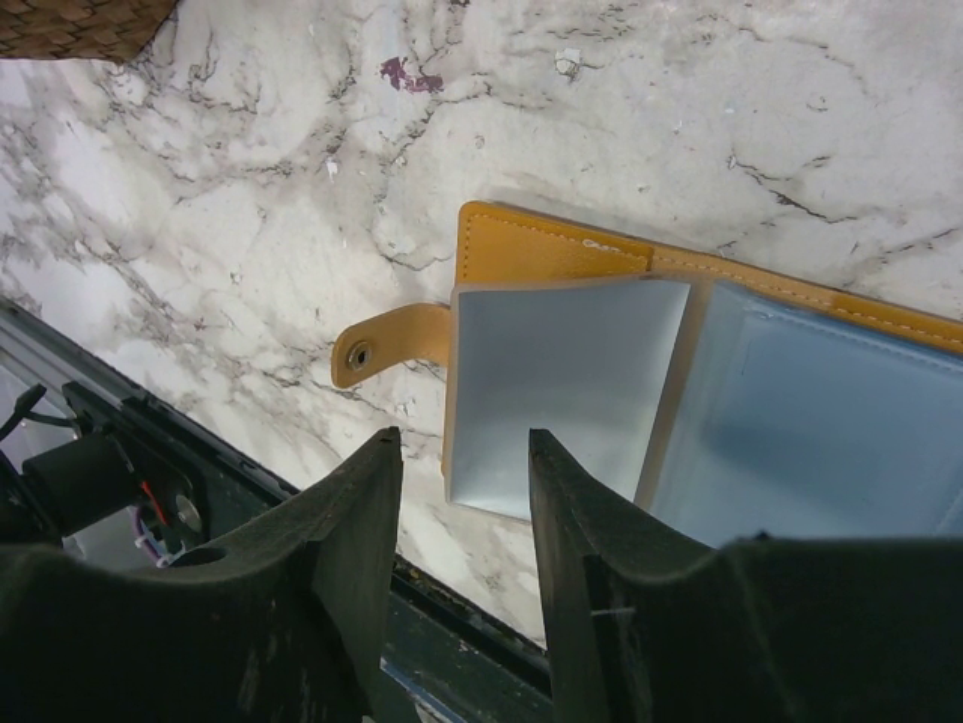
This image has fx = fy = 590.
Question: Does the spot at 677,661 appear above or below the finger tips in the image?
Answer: below

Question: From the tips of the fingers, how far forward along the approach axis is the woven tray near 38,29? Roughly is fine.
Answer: 16 cm

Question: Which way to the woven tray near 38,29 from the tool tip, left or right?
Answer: left

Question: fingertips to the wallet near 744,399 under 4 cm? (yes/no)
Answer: no

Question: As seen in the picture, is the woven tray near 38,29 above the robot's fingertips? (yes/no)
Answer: yes

